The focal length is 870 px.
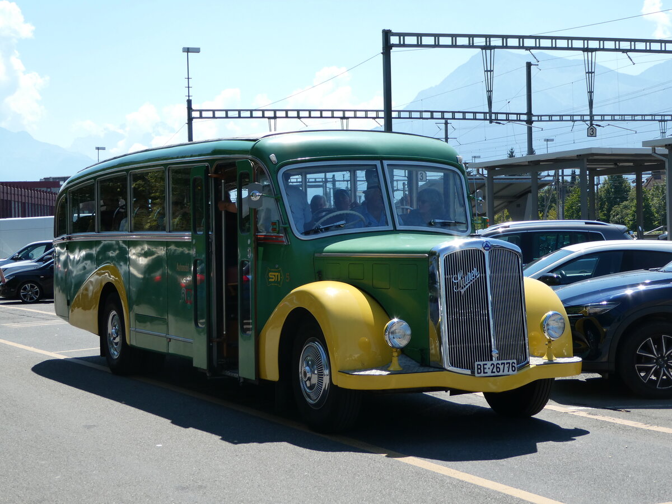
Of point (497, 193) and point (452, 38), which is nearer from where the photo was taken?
point (452, 38)

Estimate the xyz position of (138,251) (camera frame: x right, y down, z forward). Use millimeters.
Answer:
(-2400, -10, 10523)

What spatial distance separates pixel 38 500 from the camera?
5.54 m

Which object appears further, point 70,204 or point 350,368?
point 70,204

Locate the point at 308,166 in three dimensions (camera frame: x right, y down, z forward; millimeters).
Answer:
(-260, -805, 8133)

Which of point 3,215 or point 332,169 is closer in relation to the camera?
point 332,169

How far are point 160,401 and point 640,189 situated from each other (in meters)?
30.3

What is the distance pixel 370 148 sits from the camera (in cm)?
829

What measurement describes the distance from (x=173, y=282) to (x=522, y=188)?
2975cm

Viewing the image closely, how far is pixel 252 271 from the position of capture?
27.0 ft

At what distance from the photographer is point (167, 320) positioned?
981 centimetres

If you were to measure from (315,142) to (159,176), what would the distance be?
105 inches

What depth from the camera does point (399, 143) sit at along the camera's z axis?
336 inches

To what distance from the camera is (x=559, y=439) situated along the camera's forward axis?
23.1 ft

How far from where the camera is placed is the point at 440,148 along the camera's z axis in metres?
8.88

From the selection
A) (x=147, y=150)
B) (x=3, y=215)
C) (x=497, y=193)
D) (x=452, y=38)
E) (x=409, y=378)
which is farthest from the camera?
(x=3, y=215)

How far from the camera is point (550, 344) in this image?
7.34m

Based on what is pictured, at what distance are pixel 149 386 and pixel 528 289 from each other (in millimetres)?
4732

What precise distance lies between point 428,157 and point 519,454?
3.26 m

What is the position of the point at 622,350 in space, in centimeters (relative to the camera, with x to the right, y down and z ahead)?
(293, 100, 887)

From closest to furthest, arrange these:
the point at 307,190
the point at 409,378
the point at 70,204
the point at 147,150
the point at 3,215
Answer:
the point at 409,378, the point at 307,190, the point at 147,150, the point at 70,204, the point at 3,215

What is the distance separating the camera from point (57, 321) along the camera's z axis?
18.7 metres

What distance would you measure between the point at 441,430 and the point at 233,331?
2.55 metres
